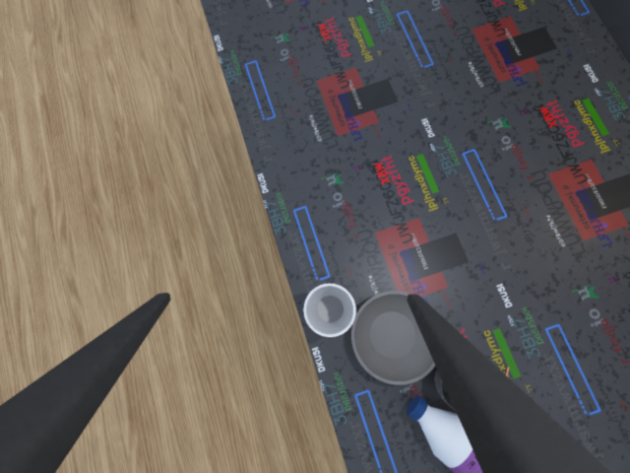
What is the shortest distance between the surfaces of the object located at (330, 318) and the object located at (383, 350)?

~0.4 in

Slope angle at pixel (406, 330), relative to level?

~0 deg

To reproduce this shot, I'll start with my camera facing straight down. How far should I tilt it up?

~12 deg

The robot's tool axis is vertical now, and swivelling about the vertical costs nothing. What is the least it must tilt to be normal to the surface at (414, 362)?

~42 deg

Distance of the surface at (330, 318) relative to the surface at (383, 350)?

~3.7 in

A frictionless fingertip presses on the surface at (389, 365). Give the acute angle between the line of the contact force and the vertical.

~38 deg

